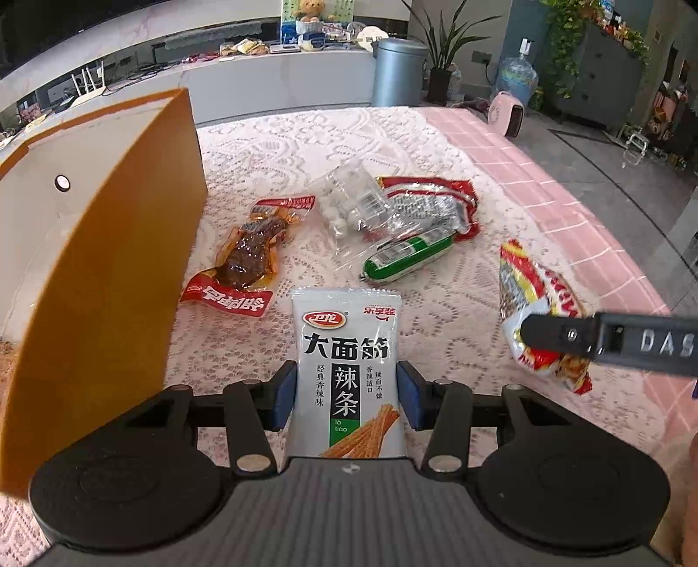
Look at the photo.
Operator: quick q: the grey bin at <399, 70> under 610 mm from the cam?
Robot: nope
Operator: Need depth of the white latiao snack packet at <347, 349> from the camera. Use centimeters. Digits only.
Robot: 15.3
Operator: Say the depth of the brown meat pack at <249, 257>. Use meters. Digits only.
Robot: 0.232
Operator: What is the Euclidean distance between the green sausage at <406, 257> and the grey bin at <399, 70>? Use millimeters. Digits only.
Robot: 1453
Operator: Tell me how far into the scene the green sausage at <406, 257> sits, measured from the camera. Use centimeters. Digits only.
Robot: 23.1
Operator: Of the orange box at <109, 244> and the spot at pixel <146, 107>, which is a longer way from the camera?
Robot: spot at pixel <146, 107>
